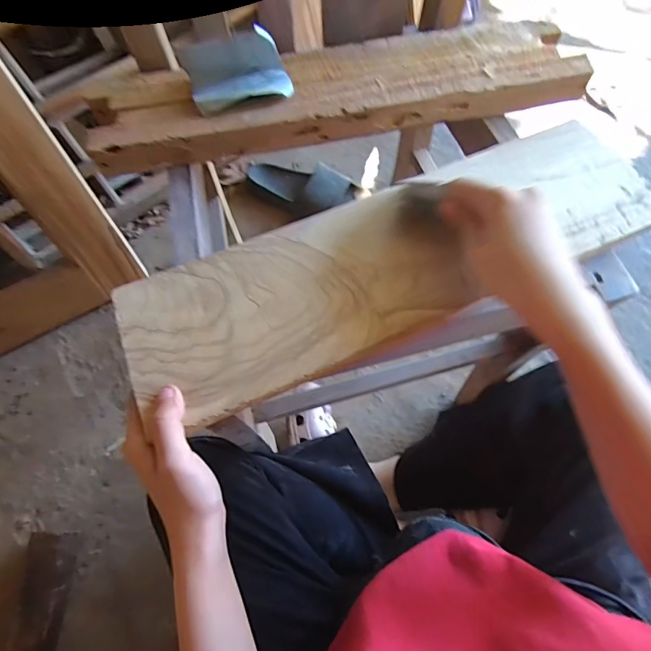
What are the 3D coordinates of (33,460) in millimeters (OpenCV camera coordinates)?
(-493, 227, 728)

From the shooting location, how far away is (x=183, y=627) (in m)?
0.285

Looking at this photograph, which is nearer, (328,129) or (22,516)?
(328,129)

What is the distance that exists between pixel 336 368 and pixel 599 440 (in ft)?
0.627

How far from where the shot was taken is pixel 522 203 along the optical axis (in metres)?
0.293

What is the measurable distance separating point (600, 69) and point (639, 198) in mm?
1017

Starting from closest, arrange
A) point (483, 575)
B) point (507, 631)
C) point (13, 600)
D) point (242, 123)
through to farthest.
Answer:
1. point (507, 631)
2. point (483, 575)
3. point (242, 123)
4. point (13, 600)

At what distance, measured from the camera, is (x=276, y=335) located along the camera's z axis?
32.5 cm

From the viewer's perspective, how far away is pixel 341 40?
45.7 centimetres

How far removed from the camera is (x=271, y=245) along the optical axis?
0.361m

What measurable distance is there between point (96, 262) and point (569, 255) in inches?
29.78

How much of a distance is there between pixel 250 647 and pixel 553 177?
17.97 inches

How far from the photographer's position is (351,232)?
35.9 centimetres

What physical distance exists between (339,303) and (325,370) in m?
0.055

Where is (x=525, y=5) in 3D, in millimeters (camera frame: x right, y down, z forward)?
(567, -909, 1226)

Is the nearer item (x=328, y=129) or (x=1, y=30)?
(x=328, y=129)

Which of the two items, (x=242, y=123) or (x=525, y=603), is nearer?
(x=525, y=603)

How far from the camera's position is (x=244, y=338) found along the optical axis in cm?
32.5

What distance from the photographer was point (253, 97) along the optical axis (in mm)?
399

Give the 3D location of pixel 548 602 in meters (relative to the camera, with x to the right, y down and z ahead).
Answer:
(0.142, 0.177, 0.275)

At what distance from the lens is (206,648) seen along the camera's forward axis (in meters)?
0.284

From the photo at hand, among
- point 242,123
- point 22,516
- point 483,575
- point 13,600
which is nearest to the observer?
point 483,575

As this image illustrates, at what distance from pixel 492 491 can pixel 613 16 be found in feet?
4.513
